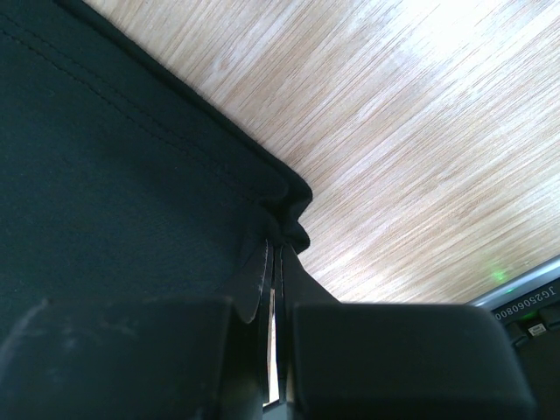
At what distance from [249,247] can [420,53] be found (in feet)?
0.359

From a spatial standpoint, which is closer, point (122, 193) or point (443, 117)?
point (443, 117)

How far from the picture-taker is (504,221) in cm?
15.7

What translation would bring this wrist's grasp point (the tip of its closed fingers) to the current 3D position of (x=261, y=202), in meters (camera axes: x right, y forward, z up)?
(-0.006, 0.006, 0.021)

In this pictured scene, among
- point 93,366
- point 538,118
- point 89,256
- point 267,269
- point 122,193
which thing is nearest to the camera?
point 93,366

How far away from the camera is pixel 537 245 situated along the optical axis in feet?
0.534

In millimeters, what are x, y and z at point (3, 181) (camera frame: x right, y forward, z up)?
(-128, 156, 13)

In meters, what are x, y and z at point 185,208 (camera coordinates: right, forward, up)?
(-0.044, 0.160, 0.000)

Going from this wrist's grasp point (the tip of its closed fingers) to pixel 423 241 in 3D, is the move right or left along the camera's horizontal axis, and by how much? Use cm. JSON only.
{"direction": "right", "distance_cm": 7.2}

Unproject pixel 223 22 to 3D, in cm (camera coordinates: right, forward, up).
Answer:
(-2.1, 12.1, 6.7)

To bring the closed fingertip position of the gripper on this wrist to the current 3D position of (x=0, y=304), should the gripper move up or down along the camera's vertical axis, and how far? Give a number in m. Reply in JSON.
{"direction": "down", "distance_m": 0.037}

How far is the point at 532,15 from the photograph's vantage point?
0.374ft

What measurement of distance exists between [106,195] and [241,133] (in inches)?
2.82

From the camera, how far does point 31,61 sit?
0.424 feet

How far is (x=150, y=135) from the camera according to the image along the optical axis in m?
0.142

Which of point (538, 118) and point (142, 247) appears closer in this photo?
point (538, 118)

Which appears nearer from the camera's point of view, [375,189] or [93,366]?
[93,366]

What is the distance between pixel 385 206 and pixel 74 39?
0.142 m

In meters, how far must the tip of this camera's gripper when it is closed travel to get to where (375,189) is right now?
0.052

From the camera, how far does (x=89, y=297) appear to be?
19.3 cm

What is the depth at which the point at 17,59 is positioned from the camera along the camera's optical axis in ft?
0.423

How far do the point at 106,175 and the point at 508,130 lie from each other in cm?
17.0

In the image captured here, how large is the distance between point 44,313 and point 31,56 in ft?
0.446

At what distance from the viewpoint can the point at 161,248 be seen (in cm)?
17.2

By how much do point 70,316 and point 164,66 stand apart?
0.118 metres

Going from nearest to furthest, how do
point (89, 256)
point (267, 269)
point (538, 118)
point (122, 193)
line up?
point (267, 269)
point (538, 118)
point (122, 193)
point (89, 256)

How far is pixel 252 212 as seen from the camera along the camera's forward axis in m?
0.159
